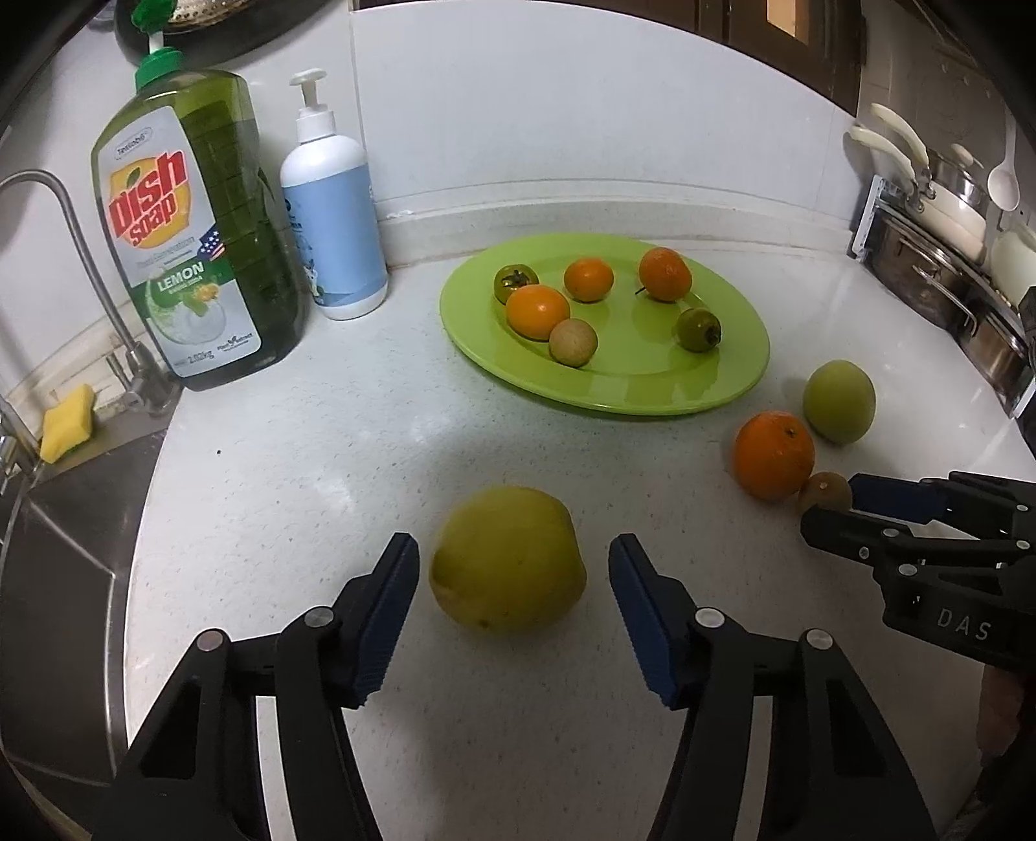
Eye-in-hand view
Q1. Is the yellow-green fruit near [509, 559]'s width under 3 cm?
Options: Yes | No
A1. No

